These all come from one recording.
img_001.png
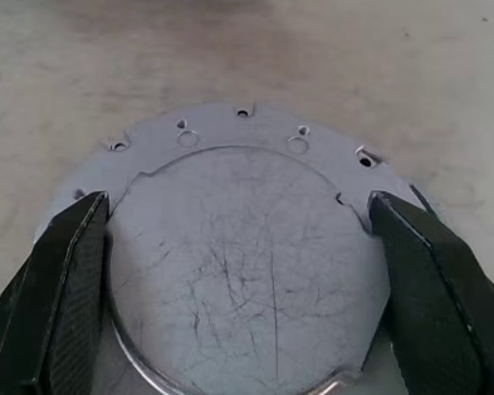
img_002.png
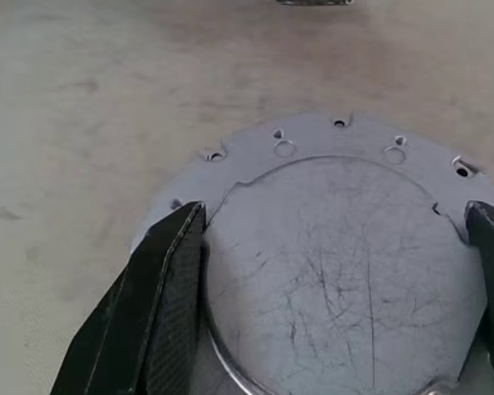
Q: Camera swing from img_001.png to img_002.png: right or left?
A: left
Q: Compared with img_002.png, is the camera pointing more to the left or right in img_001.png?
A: right
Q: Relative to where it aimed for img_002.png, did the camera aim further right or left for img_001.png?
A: right
